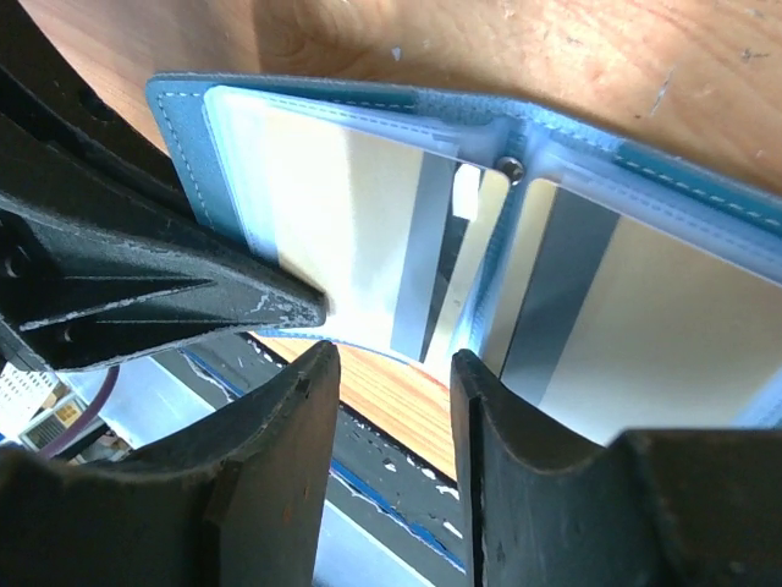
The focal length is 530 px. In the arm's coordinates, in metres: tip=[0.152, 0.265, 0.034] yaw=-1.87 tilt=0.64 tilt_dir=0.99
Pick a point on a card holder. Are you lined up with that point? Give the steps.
Card holder: pixel (661, 299)
Going straight down, the gripper lands at: (412, 334)
Gap right in the picture ≈ 0.059 m
Gap up in the picture ≈ 0.041 m
Picture right, in the arm's axes = (cos(yaw), sin(yaw)) = (cos(-1.87), sin(-1.87)) = (-0.295, -0.956)
Picture up, in the arm's axes = (-sin(yaw), cos(yaw)) = (0.956, -0.295)
Move = gap right × picture right + gap up × picture up = 0.059 × (-0.295, -0.956) + 0.041 × (0.956, -0.295) = (0.022, -0.068) m
Goal = tip + move = (0.152, 0.265) + (0.022, -0.068) = (0.174, 0.197) m
Distance to move = √(0.022² + (-0.068)²) = 0.071 m
Lined up (within 0.02 m)? 0.071 ≥ 0.02, so no
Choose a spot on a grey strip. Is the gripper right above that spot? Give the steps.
Grey strip: pixel (582, 223)
Going straight down, the gripper lands at: (412, 334)
Gap right in the picture ≈ 0.041 m
Gap up in the picture ≈ 0.053 m
Picture right, in the arm's axes = (cos(yaw), sin(yaw)) = (cos(-1.87), sin(-1.87)) = (-0.295, -0.956)
Picture up, in the arm's axes = (-sin(yaw), cos(yaw)) = (0.956, -0.295)
Move = gap right × picture right + gap up × picture up = 0.041 × (-0.295, -0.956) + 0.053 × (0.956, -0.295) = (0.039, -0.055) m
Goal = tip + move = (0.152, 0.265) + (0.039, -0.055) = (0.191, 0.210) m
Distance to move = √(0.039² + (-0.055)²) = 0.067 m
Lined up (within 0.02 m)? 0.067 ≥ 0.02, so no
